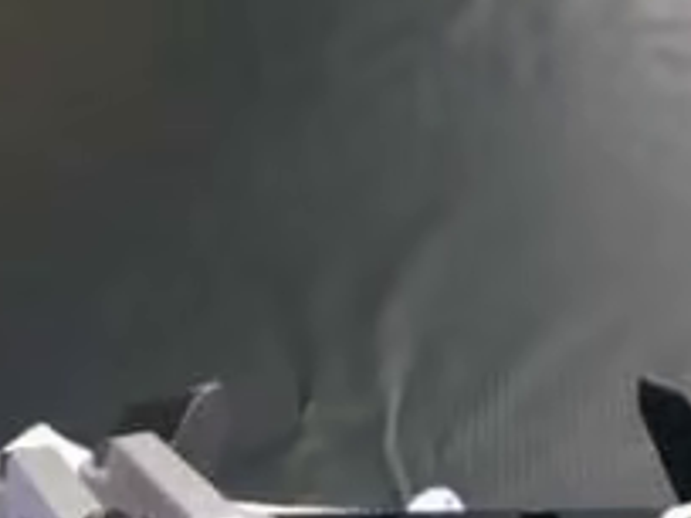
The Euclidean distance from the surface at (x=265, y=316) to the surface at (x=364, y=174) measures 0.075 m.
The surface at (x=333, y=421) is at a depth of 0.331 m.
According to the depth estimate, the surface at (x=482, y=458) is 0.310 m from the camera.
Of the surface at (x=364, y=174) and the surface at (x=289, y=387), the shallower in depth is the surface at (x=289, y=387).
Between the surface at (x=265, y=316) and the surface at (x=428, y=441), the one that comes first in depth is the surface at (x=428, y=441).
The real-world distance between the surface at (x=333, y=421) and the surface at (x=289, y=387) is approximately 0.020 m.
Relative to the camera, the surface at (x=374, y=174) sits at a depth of 0.412 m.
